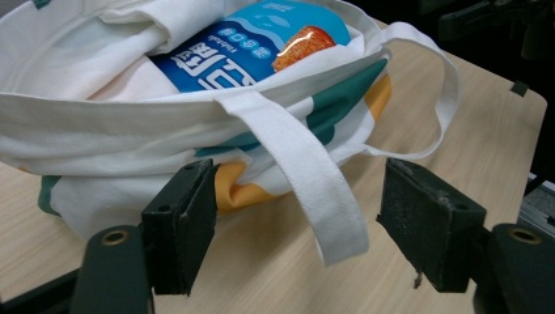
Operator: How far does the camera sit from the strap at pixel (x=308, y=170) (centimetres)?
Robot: 11.9 cm
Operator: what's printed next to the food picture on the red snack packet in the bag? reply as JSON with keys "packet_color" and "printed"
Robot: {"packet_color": "blue, not red", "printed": "large white characters"}
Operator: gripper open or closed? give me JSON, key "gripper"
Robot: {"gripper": "open"}
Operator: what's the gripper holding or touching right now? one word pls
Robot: Nothing
